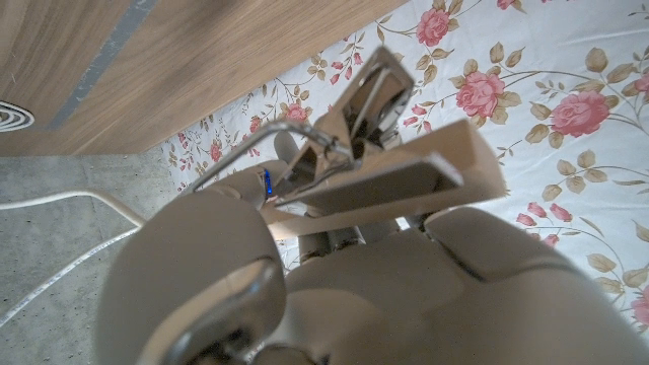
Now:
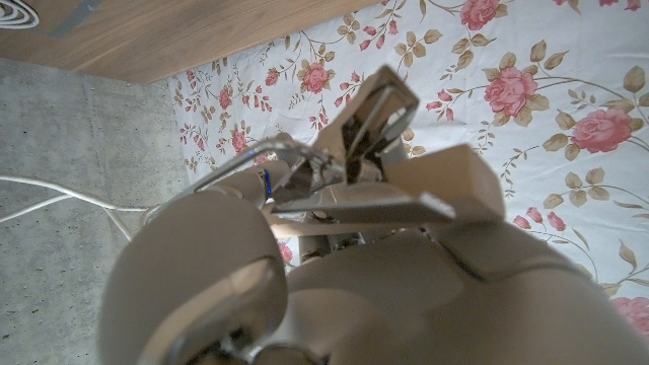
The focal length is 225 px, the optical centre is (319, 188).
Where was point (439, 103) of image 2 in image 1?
[415, 118]
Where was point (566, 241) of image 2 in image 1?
[577, 232]
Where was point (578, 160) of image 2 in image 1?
[564, 147]
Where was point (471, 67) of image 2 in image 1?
[437, 79]
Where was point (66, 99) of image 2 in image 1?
[67, 182]
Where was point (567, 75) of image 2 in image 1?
[530, 69]
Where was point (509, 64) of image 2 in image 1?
[472, 69]
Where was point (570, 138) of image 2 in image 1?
[550, 127]
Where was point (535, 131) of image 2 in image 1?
[514, 126]
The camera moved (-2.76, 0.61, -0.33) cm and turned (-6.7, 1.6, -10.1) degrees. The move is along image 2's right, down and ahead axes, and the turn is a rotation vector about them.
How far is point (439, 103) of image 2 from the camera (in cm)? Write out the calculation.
In image 1: (415, 118)
Lens distortion: small, but non-square pixels can throw off triangulation
Estimated depth ≈ 37.1 cm
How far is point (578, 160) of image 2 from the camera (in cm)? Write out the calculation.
In image 1: (564, 147)
Lens distortion: small
With the camera's turn undone = (564, 147) rotated by (6.7, -1.6, 10.1) degrees = (560, 164)
Parallax in x = 560 − 578 = -18 px
Pixels from centre = 560 − 319 = 241 px
Depth = (focal length × move right − pixels from centre × move ahead) ÷ parallax = (225 × (-2.76) − 241 × (-0.33)) ÷ (-18) = (-621 − (-79.53)) ÷ (-18) = -541.47 ÷ (-18) = 30.1 cm
